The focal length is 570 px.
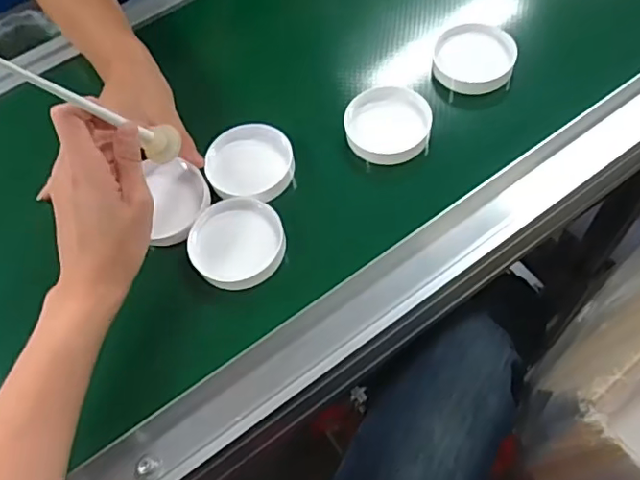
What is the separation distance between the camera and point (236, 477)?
106.1 centimetres

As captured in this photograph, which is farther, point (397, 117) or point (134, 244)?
point (397, 117)

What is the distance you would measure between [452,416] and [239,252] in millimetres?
226

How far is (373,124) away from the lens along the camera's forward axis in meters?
0.527

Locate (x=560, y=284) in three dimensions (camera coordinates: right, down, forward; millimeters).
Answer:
(435, 81, 1006)

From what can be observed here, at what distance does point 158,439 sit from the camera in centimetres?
41.4

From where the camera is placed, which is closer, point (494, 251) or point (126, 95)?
point (494, 251)

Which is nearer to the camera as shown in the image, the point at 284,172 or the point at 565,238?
the point at 284,172

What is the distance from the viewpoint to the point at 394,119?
52.5 cm

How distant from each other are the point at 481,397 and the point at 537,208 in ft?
0.559

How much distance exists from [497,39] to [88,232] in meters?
0.406

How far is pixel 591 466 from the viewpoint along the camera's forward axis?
39.5 cm

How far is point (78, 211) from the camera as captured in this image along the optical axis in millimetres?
395

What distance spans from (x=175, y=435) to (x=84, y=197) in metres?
0.180

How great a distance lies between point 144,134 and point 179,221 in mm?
83

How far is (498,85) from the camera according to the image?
1.754 ft

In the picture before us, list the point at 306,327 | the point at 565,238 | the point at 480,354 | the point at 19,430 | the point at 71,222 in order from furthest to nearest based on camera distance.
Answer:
the point at 565,238 → the point at 480,354 → the point at 306,327 → the point at 71,222 → the point at 19,430

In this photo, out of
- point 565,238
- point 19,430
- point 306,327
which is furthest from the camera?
point 565,238

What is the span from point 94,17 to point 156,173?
0.176m

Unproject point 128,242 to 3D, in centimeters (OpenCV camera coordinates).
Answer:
(-13.4, 0.2, 40.5)

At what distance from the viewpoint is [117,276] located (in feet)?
1.326

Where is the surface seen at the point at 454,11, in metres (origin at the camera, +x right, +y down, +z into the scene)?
(0.231, -0.393, 0.965)

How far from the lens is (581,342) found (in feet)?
1.540
